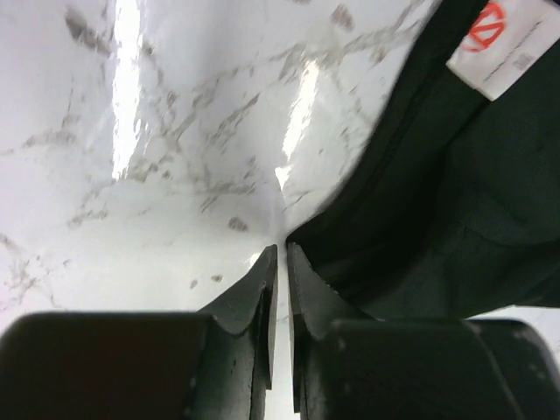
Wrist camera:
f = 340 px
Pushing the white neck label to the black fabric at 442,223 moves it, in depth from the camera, farther
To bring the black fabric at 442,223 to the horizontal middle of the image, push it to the left.
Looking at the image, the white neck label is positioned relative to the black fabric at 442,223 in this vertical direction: up.
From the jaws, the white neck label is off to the right as seen in the photo.
